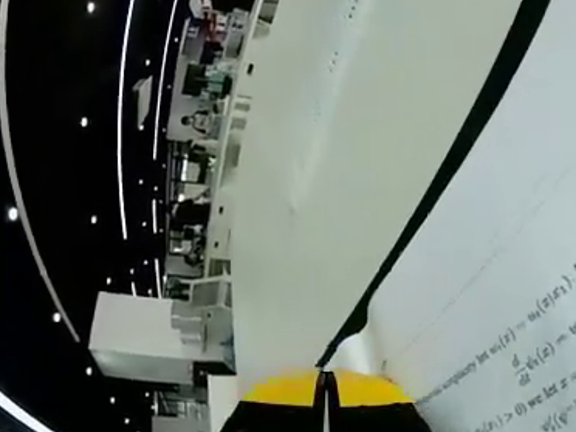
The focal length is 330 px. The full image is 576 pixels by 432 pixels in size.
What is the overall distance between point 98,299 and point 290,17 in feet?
16.08

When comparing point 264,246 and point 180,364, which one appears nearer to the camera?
point 264,246

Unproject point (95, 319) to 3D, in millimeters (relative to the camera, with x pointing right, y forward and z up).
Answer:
(-2774, 3899, -1421)

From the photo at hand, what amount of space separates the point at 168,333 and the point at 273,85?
412.4cm

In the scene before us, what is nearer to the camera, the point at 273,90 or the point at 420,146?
the point at 420,146

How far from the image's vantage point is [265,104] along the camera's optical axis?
1.713 feet

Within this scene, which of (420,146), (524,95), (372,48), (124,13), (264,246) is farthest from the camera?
(124,13)

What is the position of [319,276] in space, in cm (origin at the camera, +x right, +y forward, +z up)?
(1.9, 19.4, -3.6)

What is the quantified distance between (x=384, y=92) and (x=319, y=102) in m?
0.10

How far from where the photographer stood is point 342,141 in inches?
7.17

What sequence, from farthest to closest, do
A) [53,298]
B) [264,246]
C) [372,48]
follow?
[53,298], [264,246], [372,48]

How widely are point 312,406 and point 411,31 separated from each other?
0.15 meters

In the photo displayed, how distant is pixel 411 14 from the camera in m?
0.12

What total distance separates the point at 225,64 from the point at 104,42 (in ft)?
6.97

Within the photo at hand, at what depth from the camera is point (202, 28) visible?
4102mm

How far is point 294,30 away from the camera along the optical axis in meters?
0.38

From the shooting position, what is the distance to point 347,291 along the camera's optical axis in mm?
154

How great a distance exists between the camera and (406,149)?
0.386 ft

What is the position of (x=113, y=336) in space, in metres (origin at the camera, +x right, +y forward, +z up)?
(-2.367, 3.718, -1.569)

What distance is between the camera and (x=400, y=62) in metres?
0.13

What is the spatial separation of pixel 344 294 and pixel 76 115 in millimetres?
4244

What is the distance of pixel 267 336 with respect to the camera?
1.074 feet

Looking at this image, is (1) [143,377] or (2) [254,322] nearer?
(2) [254,322]
